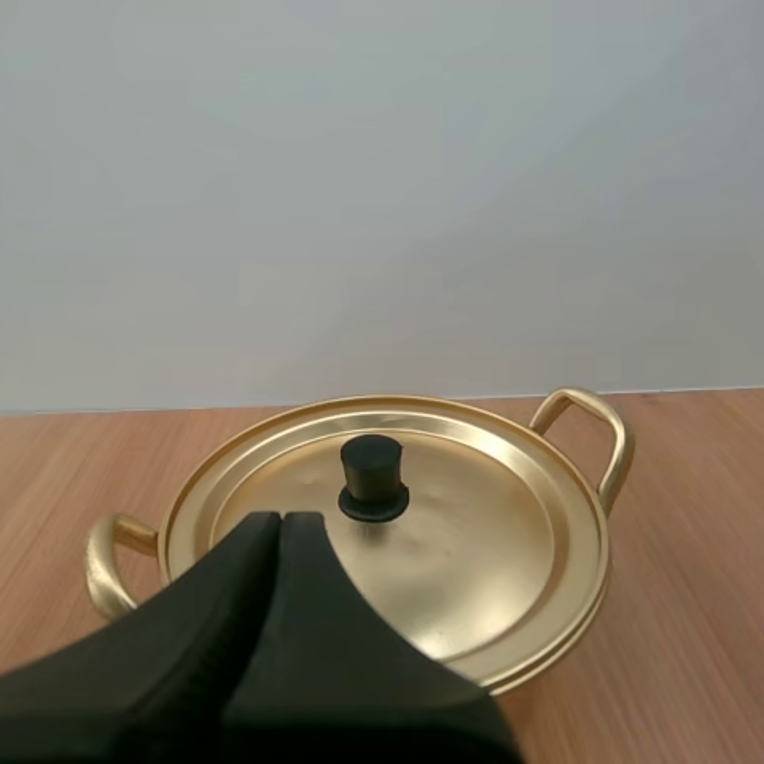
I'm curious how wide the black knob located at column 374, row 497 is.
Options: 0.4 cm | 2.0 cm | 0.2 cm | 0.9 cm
2.0 cm

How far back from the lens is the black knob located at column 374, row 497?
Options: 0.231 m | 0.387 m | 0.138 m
0.231 m

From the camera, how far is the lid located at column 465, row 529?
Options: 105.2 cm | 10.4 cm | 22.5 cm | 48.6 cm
22.5 cm

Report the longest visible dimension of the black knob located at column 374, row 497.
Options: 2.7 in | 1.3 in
1.3 in

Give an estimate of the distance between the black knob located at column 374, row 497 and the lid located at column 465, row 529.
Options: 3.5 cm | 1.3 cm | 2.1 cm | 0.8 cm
3.5 cm

